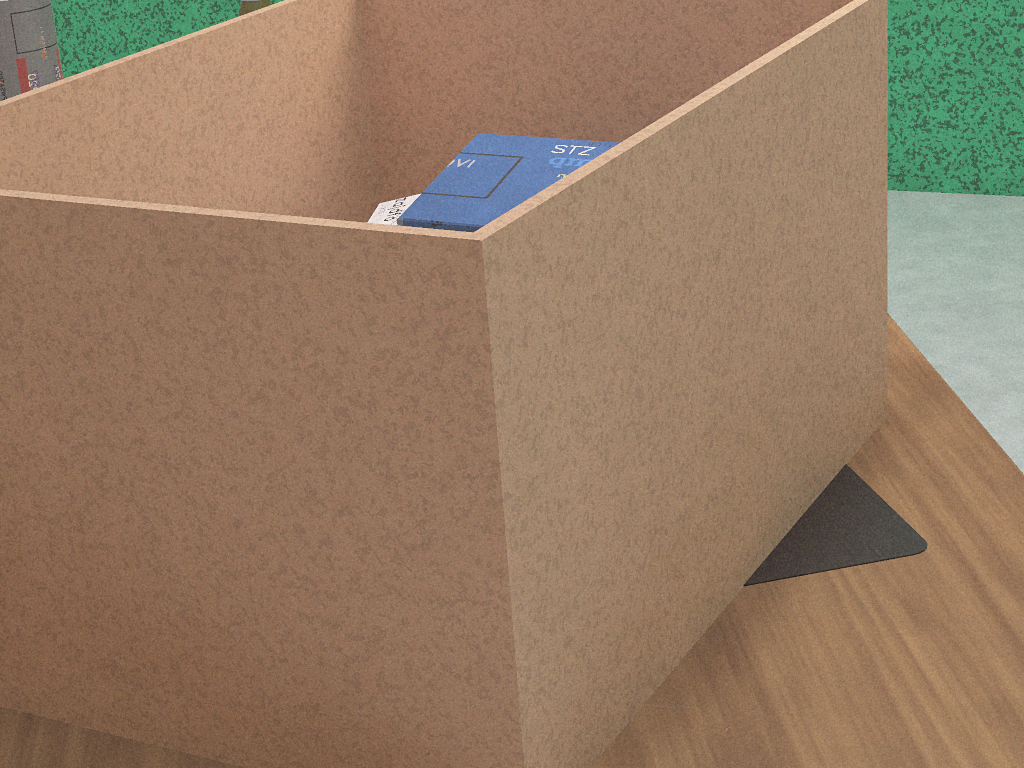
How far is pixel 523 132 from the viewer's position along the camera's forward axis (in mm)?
1043

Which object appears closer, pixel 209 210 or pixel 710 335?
pixel 209 210

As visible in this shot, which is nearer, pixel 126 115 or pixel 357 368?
pixel 357 368

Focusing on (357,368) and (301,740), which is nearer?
(357,368)

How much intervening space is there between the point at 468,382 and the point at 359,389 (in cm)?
4.3

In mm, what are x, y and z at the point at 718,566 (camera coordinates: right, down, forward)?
(86, 76, 818)

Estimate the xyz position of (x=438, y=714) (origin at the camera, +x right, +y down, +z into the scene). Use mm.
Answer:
(-26, 116, 685)

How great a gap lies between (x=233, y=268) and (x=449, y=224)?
0.842 ft

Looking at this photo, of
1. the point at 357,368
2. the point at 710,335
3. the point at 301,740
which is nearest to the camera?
the point at 357,368

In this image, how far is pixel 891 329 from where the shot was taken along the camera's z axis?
1123 mm

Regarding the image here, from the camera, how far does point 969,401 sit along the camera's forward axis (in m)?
2.933

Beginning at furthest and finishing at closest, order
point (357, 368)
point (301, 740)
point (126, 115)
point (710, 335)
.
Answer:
point (126, 115), point (710, 335), point (301, 740), point (357, 368)

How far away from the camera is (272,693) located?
72.0 cm

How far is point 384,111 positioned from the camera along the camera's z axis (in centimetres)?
108.0

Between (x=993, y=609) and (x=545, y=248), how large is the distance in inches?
11.39

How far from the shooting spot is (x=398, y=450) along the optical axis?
25.60 inches

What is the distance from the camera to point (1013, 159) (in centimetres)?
384.4

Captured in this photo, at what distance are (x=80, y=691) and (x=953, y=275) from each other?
113.01 inches

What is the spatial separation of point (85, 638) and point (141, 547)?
58 mm

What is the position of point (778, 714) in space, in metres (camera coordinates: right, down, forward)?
(0.102, 0.127, 0.750)

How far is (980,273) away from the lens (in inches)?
136.25

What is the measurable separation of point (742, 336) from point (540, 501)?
0.600 feet

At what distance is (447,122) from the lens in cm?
106.3
